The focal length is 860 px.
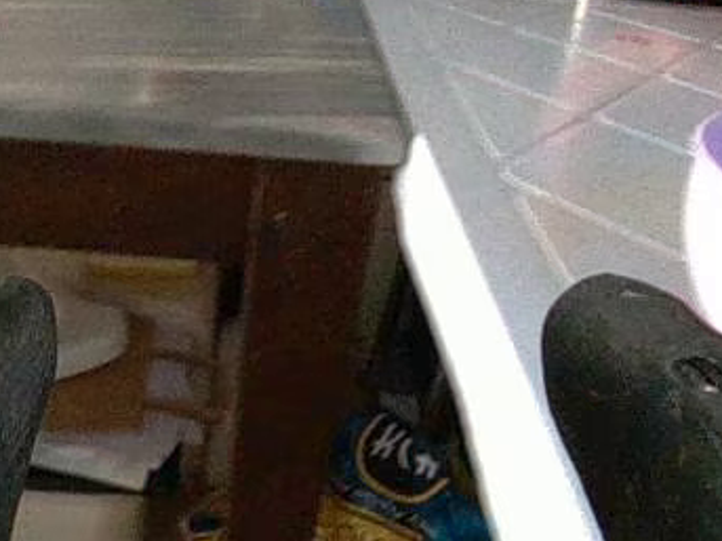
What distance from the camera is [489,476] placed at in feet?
0.79

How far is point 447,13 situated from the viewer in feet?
1.97

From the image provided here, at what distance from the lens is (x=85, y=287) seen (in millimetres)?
939

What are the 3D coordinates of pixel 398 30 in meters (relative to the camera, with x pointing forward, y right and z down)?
(0.549, 0.023, -0.153)

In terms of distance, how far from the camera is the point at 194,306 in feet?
3.23

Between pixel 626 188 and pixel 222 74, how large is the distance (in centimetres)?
19.7

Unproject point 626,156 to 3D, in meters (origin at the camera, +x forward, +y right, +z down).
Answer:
(0.397, 0.117, -0.051)

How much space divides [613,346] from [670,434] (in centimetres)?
1.4

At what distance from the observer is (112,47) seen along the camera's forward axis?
17.25 inches

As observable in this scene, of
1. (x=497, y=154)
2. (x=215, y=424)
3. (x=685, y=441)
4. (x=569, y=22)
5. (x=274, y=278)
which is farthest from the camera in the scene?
(x=215, y=424)

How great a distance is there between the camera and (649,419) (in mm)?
81

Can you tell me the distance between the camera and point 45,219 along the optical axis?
0.42 m

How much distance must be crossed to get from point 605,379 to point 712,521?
0.067ft

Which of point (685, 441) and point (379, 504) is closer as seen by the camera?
point (685, 441)

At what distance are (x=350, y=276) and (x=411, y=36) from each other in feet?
0.58

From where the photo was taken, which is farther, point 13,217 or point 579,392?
point 13,217

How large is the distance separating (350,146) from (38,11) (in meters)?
0.22

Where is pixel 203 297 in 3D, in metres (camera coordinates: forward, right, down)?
(0.993, -0.188, 0.032)

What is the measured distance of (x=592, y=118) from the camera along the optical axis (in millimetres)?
437

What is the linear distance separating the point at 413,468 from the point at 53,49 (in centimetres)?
62.1

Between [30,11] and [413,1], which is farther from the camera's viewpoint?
[413,1]

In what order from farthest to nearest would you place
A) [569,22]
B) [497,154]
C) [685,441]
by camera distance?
[569,22] → [497,154] → [685,441]

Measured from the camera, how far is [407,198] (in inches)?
15.24
